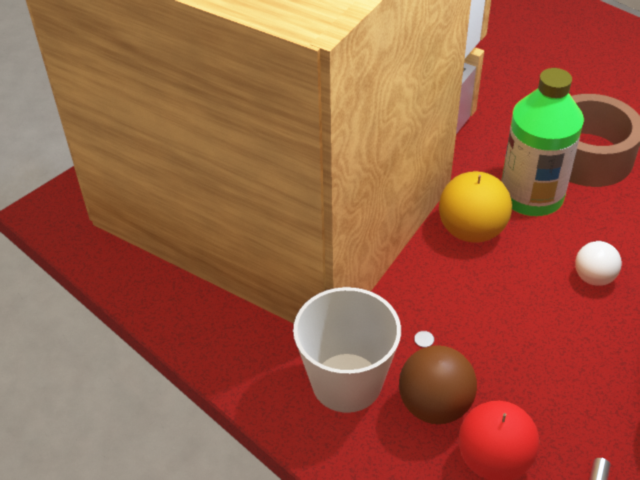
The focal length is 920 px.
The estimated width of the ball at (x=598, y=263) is 4.1 cm.
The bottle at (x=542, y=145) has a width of 6.7 cm.
